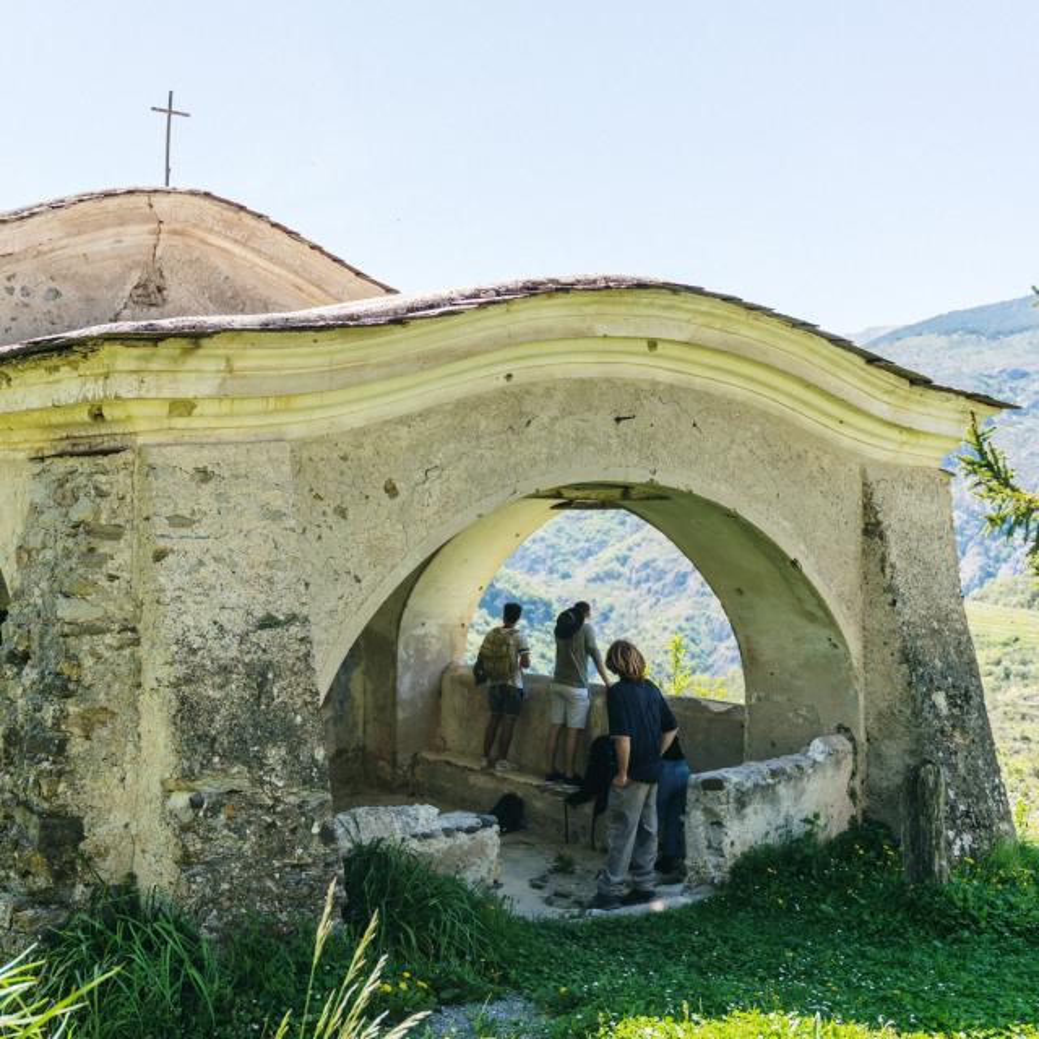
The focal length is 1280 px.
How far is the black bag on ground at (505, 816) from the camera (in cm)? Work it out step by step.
Opposite edges: (507, 793), (507, 834)
True span ~ 32.7 cm
Span in pixels = 834 - 793 = 41 px
Depth = focal length * true span / span in pixels = 1280 * 32.7 / 41 = 1020.9 cm
